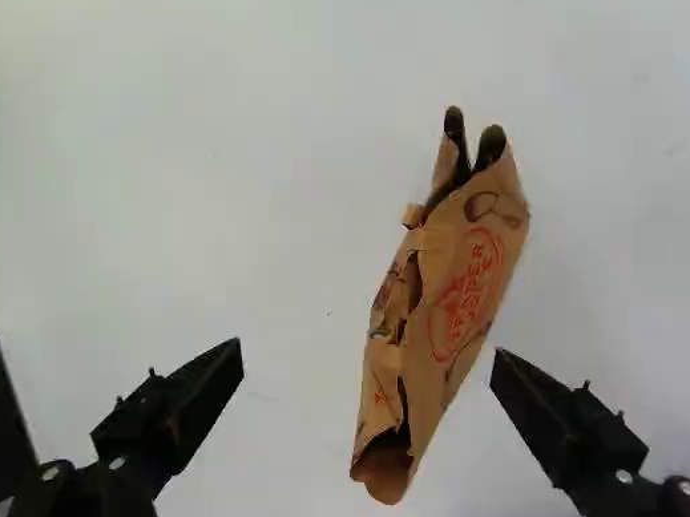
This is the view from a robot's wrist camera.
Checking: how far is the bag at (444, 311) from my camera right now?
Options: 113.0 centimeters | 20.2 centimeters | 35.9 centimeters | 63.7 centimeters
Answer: 35.9 centimeters
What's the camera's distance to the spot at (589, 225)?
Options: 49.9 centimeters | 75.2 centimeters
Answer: 49.9 centimeters
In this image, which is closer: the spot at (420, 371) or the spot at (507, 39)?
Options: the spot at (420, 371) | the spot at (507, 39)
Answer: the spot at (420, 371)
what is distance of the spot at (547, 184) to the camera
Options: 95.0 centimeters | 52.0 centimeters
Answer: 52.0 centimeters
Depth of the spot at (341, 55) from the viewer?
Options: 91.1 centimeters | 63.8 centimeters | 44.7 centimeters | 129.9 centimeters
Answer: 63.8 centimeters
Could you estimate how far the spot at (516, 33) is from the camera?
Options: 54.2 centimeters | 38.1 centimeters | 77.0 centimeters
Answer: 54.2 centimeters
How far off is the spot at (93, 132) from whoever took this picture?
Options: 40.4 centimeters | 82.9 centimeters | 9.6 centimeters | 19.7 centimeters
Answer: 82.9 centimeters
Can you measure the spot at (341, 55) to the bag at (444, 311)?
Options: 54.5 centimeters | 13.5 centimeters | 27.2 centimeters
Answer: 54.5 centimeters
